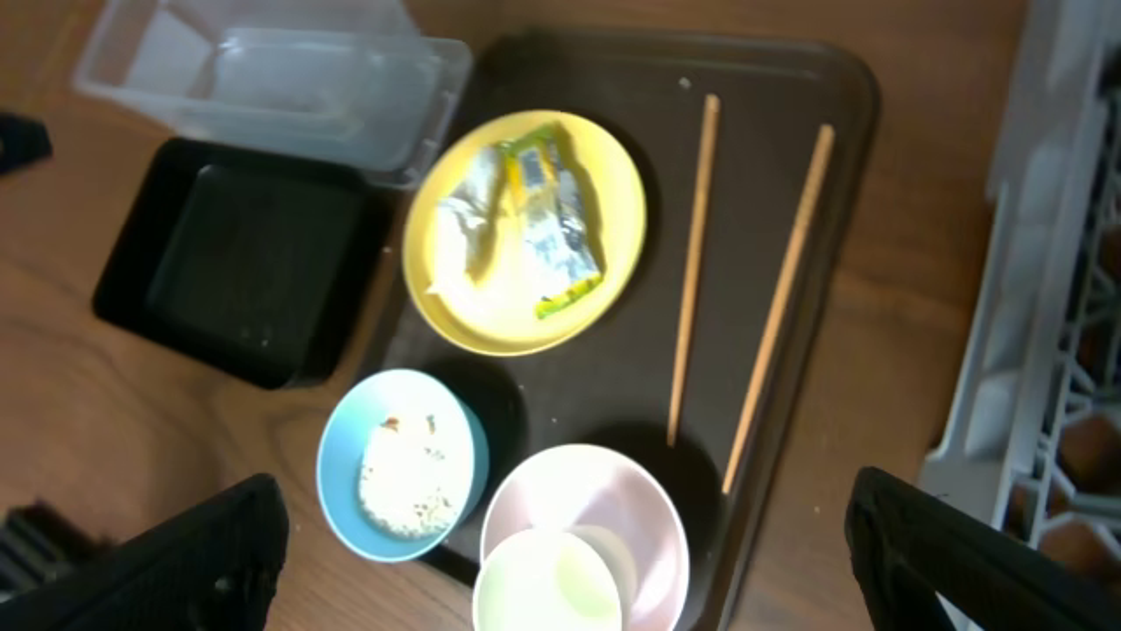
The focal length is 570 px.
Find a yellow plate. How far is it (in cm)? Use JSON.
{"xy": [480, 316], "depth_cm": 41.8}
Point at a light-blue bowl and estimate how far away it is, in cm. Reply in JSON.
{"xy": [394, 391], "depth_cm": 40.4}
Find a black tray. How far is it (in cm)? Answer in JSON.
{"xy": [582, 393], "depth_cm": 38.0}
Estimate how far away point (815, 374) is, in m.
0.34
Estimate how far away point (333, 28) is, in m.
0.54
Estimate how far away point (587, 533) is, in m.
0.35
